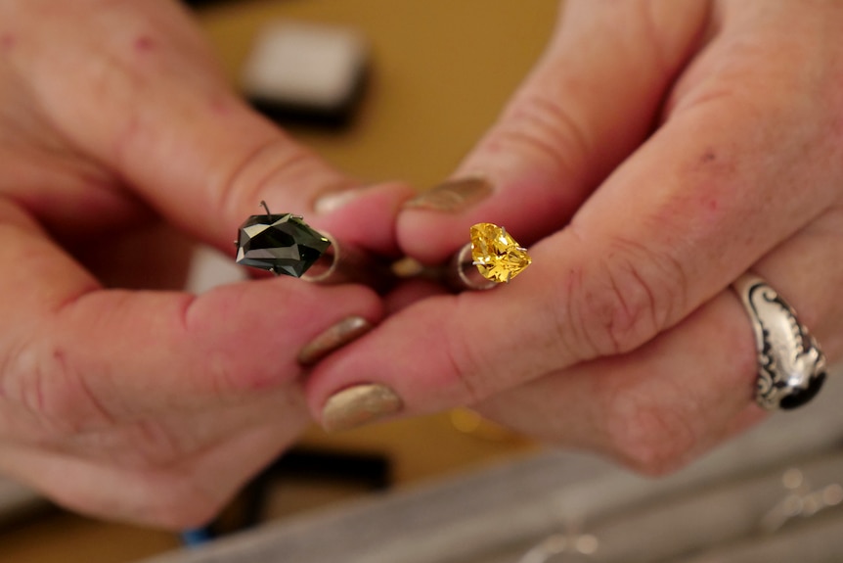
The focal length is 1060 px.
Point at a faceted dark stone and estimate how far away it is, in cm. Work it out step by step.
Location: (279, 244)
Endpoints: (238, 240), (327, 249)
Size in pixels = √((327 − 238)² + (249 − 240)²) = 89 px
True size ≈ 1.1 cm
Depth = focal length × true size / size in pixels = 1060 × 1.1 / 89 = 13.1 cm
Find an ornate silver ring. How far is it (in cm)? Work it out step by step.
Location: (780, 348)
Endpoints: (751, 274), (801, 405)
Size in pixels = √((801 − 751)² + (405 − 274)²) = 140 px
True size ≈ 2.2 cm
Depth = focal length × true size / size in pixels = 1060 × 2.2 / 140 = 16.7 cm
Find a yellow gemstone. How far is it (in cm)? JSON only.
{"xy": [497, 253], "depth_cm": 13.9}
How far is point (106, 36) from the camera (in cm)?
19.3
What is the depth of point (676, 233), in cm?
15.2
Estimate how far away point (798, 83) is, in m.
0.156
